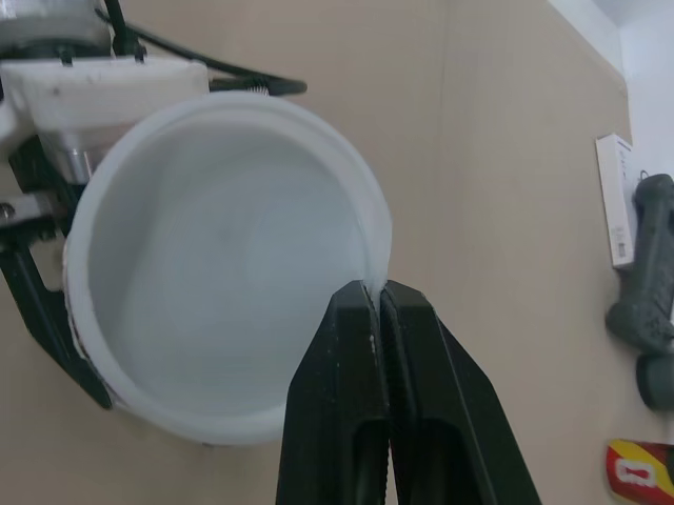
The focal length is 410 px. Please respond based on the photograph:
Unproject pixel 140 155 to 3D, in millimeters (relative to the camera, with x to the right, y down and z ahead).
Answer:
(-40, -20, 84)

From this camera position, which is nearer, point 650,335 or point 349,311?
point 349,311

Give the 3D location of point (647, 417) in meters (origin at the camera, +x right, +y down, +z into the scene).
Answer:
(0.349, 0.183, 0.456)

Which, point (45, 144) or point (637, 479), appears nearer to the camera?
point (45, 144)

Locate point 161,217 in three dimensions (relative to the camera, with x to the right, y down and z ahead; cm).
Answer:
(-4.2, -0.9, 9.9)

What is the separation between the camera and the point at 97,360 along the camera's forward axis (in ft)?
0.26

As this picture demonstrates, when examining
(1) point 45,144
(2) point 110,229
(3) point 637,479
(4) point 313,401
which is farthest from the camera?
(3) point 637,479

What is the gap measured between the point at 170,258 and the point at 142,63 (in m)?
0.06

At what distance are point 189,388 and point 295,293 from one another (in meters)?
0.04

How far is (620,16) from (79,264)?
915mm

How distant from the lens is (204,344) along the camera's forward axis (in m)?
0.10

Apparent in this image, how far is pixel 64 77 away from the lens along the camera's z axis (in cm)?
10.5

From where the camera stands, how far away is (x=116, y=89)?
11.0 centimetres

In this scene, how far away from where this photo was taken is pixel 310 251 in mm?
109

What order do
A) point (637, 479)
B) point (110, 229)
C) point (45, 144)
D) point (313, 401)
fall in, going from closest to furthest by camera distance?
point (313, 401) → point (110, 229) → point (45, 144) → point (637, 479)

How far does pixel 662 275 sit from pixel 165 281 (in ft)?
1.83

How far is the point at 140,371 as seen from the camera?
8.8cm

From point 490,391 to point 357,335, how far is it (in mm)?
23

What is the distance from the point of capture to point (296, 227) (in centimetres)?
10.9

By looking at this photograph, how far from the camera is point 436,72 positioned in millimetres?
381

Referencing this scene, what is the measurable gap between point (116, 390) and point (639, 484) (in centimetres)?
46.3

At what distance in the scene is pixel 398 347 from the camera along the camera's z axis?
70 millimetres
